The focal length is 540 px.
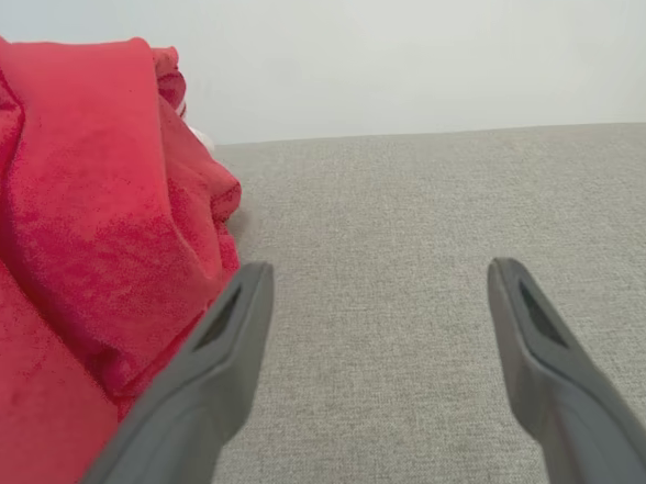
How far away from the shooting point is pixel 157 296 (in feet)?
0.671

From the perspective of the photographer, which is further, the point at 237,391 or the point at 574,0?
the point at 574,0

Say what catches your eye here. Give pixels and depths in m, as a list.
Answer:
- garment [24, 265]: 0.181 m

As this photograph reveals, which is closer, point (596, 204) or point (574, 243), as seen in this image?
point (574, 243)

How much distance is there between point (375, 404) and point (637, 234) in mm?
196

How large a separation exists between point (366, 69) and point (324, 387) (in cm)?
47.0

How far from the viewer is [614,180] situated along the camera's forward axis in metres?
0.358

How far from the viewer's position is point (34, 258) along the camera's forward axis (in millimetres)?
181

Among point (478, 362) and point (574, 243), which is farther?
point (574, 243)

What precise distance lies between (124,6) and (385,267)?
47.5cm

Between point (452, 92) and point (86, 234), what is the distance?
52.4cm

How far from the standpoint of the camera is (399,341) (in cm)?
24.6

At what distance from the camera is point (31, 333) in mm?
174

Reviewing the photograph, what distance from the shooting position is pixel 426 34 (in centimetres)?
59.4

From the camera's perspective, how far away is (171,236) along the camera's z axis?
198 mm

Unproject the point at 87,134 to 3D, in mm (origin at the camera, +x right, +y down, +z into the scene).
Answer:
(-80, -37, 198)

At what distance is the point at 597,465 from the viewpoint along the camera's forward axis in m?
0.063

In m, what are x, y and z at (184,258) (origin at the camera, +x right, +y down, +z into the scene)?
(-0.050, 0.006, 0.205)
